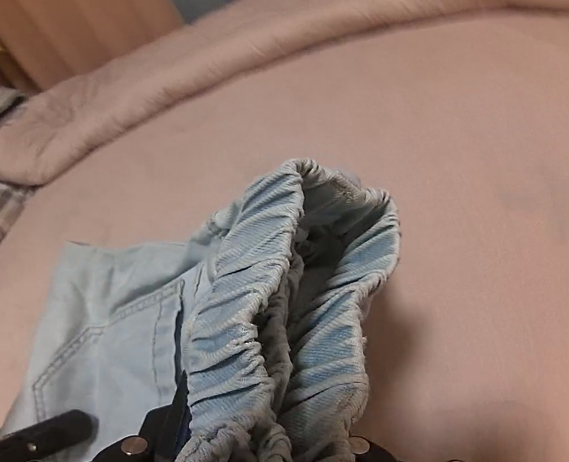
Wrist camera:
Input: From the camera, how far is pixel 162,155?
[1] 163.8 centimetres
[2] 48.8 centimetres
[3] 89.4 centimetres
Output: 2
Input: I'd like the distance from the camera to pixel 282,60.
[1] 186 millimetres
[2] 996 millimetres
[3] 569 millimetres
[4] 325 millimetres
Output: 3
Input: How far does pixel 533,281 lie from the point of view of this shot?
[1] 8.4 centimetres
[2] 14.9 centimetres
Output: 2
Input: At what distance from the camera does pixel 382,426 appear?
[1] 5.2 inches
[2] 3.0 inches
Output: 1
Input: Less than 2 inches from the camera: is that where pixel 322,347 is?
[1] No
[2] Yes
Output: 1
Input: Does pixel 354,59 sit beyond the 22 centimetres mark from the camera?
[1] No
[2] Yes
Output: 2
